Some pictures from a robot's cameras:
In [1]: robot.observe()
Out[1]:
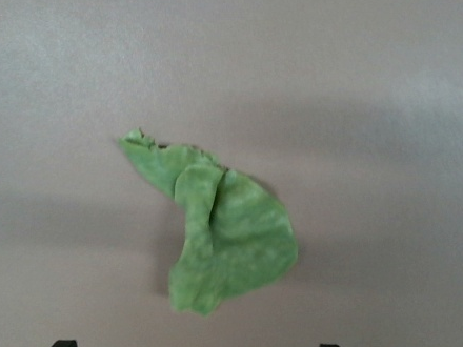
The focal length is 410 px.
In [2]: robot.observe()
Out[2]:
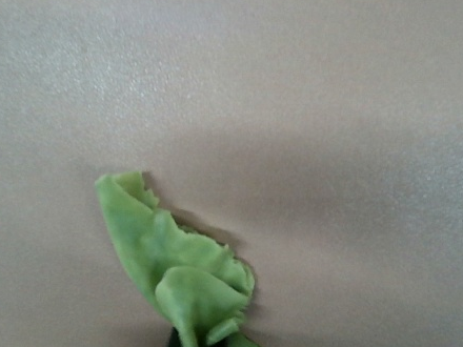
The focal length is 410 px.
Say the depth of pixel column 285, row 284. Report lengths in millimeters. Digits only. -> 152
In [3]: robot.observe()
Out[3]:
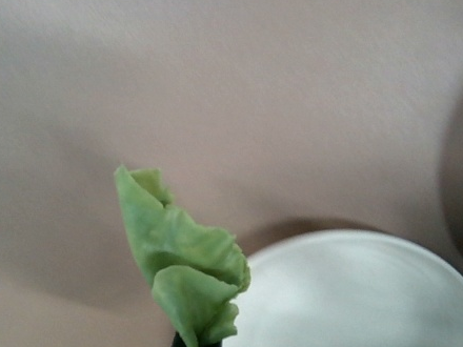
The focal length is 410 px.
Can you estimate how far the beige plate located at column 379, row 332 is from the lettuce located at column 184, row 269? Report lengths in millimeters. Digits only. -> 184
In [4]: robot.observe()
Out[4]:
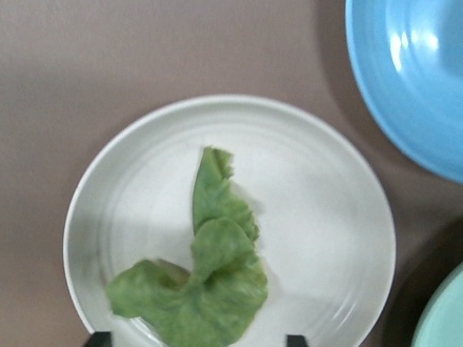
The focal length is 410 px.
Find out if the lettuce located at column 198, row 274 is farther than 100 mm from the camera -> Yes
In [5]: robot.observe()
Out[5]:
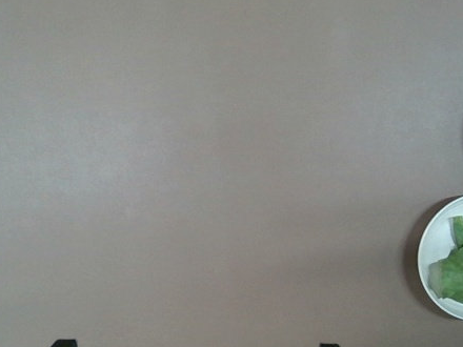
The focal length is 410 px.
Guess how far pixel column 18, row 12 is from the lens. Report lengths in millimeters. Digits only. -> 620
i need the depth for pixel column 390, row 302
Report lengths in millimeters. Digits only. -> 631
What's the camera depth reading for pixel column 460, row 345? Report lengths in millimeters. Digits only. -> 632
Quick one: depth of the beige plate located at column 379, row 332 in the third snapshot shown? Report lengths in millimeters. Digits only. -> 266
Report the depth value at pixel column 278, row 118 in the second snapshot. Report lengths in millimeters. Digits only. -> 146
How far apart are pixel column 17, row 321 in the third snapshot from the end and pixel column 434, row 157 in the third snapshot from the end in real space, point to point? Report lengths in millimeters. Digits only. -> 299
